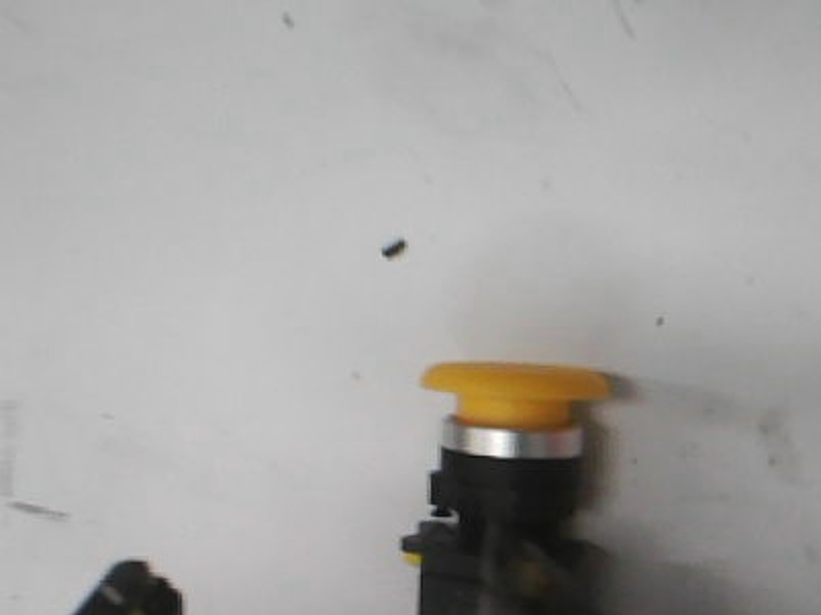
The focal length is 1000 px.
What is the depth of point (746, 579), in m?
0.213
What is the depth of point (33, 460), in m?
0.265
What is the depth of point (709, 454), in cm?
21.6
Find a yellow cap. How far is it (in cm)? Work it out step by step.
Location: (499, 395)
Edge pixels: (513, 427), (516, 364)
Apparent size = √((516 − 513)² + (427 − 364)²) = 63 px
Actual size ≈ 1.3 cm
Depth = focal length × actual size ÷ apparent size = 1000 × 1.3 ÷ 63 = 20.6 cm
